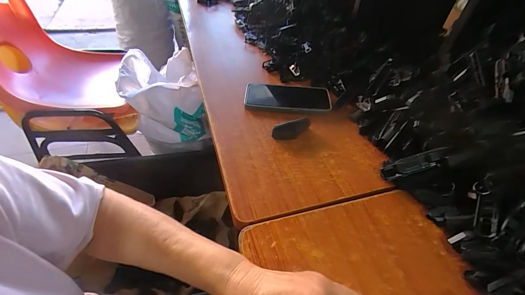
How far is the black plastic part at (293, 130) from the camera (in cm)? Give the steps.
Edges: (271, 135), (310, 124)
Real size ≈ 7.0 cm
Size in pixels = √((310 - 271)² + (135 - 124)²) = 41 px
Focal length ≈ 270 px
Depth = focal length × real size / size in pixels = 270 × 7.0 / 41 = 46.1 cm
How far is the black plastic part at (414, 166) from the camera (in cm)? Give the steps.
Edges: (380, 173), (445, 154)
Real size ≈ 9.8 cm
Size in pixels = √((445 - 380)² + (173 - 154)²) = 68 px
Depth = focal length × real size / size in pixels = 270 × 9.8 / 68 = 38.9 cm
